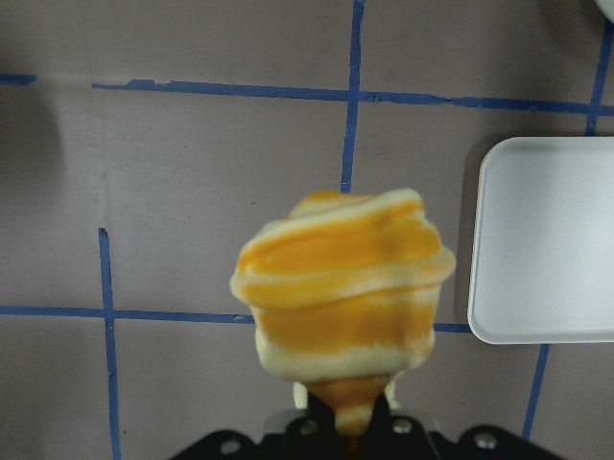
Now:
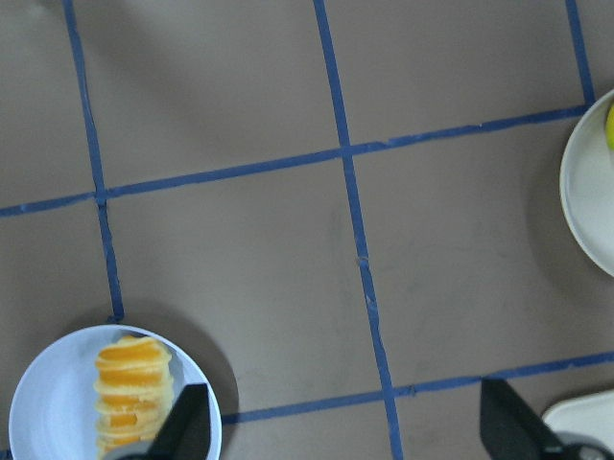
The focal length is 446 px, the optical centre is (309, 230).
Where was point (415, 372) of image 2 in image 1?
[385, 80]
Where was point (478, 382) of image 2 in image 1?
[442, 104]
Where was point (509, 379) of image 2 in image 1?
[473, 107]
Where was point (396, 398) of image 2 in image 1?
[360, 102]
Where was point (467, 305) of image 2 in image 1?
[454, 21]
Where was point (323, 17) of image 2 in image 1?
out of view
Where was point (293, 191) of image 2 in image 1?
out of view
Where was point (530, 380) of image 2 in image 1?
[490, 113]
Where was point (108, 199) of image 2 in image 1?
out of view
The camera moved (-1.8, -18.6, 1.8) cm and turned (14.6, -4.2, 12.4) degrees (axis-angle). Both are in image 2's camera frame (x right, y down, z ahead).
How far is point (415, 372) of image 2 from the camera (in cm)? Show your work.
Match in image 1: (385, 80)
Lens distortion: small
Without the rotation = (385, 80) rotated by (-14.6, 4.2, -12.4) degrees = (393, 182)
Shift in y = 182 − 372 = -190 px
Pixels from centre = 182 − 230 = -48 px
Depth = (focal length × move down − pixels from centre × move ahead) ÷ shift = (446 × (-18.6) − (-48) × 1.8) ÷ (-190) = (-8295.6 − (-86.4)) ÷ (-190) = -8209.2 ÷ (-190) = 43.2 cm
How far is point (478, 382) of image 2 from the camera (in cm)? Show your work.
Match in image 1: (442, 104)
Lens distortion: small
Without the rotation = (442, 104) rotated by (-14.6, 4.2, -12.4) degrees = (454, 190)
Shift in y = 190 − 382 = -192 px
Pixels from centre = 190 − 230 = -40 px
Depth = (focal length × move down − pixels from centre × move ahead) ÷ shift = (446 × (-18.6) − (-40) × 1.8) ÷ (-192) = (-8295.6 − (-72)) ÷ (-192) = -8223.6 ÷ (-192) = 42.8 cm
